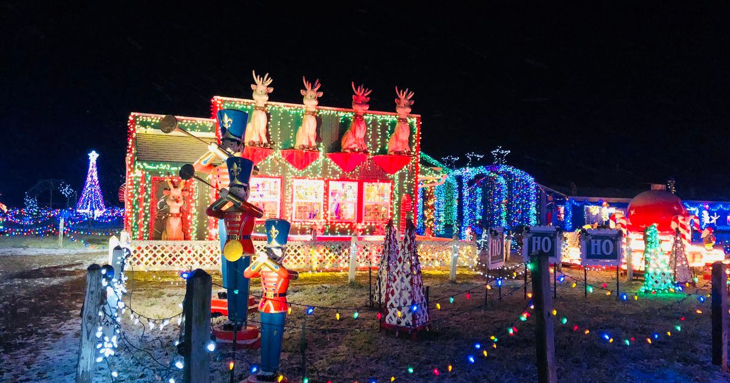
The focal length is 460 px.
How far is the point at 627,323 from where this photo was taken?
7621 mm

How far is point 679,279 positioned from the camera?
11.3 m

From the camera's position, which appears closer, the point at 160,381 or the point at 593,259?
the point at 160,381

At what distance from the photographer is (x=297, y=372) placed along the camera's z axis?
5.17 meters

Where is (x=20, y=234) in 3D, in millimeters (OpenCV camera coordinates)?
(-18308, 2263, 24289)

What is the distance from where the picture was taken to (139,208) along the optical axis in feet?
46.7

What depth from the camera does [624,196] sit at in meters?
34.0

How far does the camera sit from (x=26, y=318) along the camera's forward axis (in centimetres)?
729

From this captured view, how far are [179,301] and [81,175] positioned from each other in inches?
2868

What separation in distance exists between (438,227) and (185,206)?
1705 centimetres

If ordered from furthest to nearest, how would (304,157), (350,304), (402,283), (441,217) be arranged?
(441,217), (304,157), (350,304), (402,283)

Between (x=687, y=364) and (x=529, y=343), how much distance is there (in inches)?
73.6

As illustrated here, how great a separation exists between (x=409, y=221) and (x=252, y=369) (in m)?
2.93

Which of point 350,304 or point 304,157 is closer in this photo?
point 350,304

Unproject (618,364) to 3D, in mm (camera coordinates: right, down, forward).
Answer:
(3170, 2164, 5720)

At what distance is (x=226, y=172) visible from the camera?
7001 millimetres

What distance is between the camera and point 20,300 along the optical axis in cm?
854

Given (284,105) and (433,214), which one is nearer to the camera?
(284,105)

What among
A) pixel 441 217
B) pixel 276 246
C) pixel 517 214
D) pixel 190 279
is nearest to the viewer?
pixel 190 279

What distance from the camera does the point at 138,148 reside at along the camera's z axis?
47.2 feet

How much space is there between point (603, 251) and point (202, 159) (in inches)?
352

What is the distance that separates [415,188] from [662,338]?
10032 mm

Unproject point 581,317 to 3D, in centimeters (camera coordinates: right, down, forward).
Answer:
(374, 218, 789)
